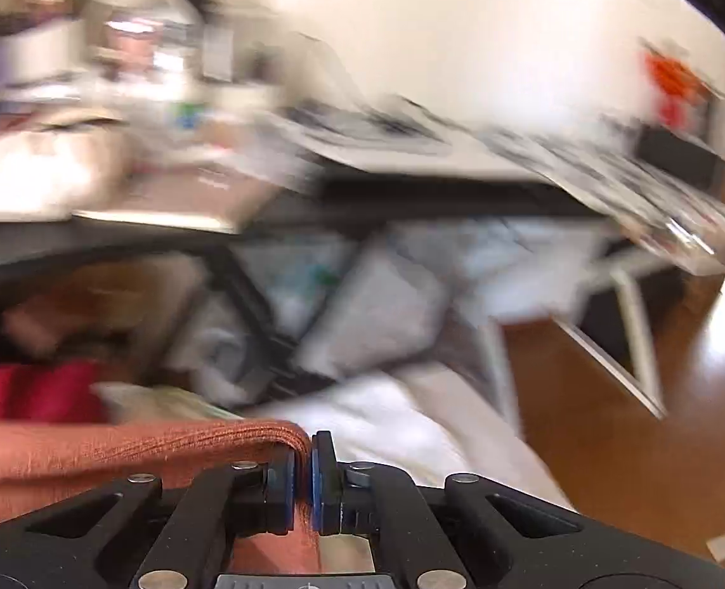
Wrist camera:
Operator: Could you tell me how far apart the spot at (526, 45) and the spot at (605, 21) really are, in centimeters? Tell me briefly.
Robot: Between the spot at (526, 45) and the spot at (605, 21), the distance is 44.0 centimeters.
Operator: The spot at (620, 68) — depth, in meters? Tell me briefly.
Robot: From the viewpoint of this photo, the spot at (620, 68) is 1.442 meters away.
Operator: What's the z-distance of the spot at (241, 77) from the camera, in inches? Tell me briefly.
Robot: From where the picture was taken, the spot at (241, 77) is about 33.8 inches away.
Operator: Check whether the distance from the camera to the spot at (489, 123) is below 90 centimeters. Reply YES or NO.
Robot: NO.
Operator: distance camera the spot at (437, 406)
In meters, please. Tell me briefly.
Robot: The range from the camera to the spot at (437, 406) is 0.635 meters.
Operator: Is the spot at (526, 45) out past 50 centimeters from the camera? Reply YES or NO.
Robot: YES.
